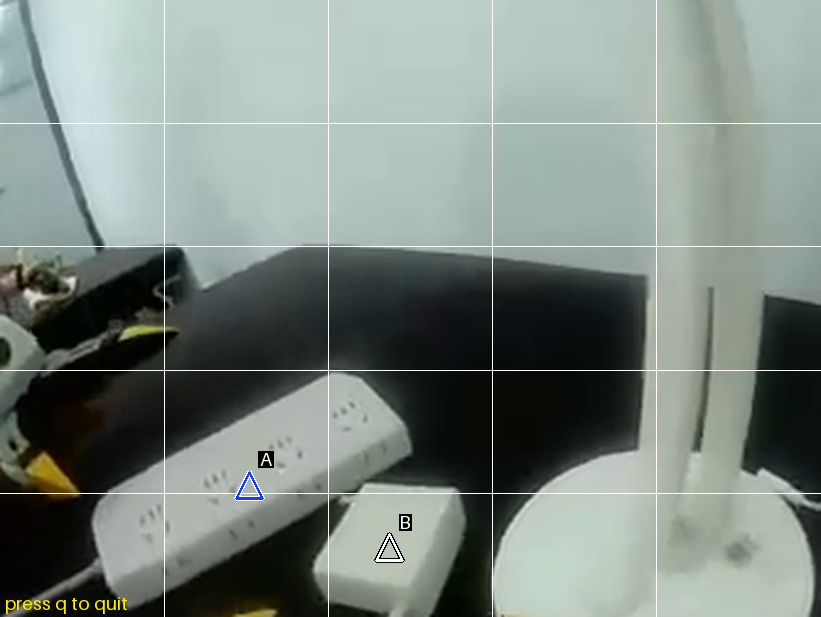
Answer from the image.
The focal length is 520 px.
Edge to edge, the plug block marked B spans 57 mm.
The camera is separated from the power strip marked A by 284 mm.
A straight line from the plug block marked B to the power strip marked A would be 100 mm long.
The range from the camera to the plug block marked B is 224 mm.
